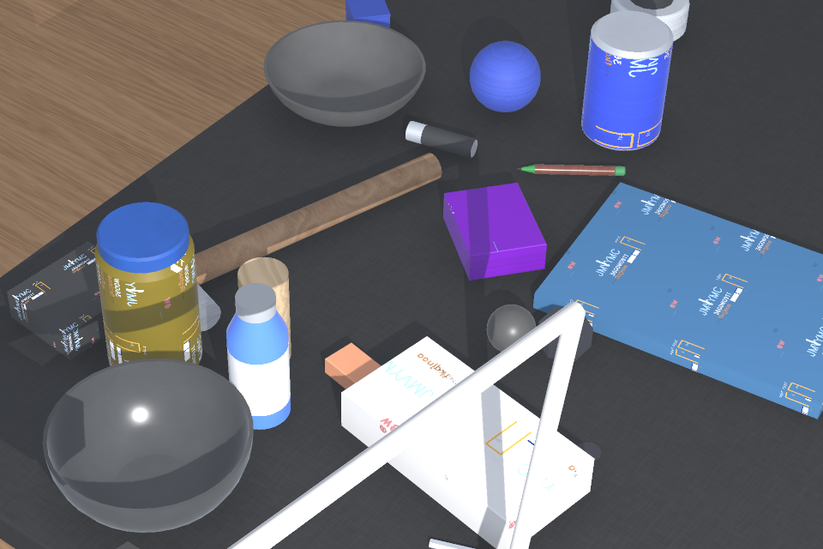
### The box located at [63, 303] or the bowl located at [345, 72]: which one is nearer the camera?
The box

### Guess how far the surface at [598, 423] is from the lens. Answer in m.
1.4 meters

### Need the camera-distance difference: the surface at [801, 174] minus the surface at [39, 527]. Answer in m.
0.3 meters

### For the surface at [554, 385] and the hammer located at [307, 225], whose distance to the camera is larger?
The hammer located at [307, 225]

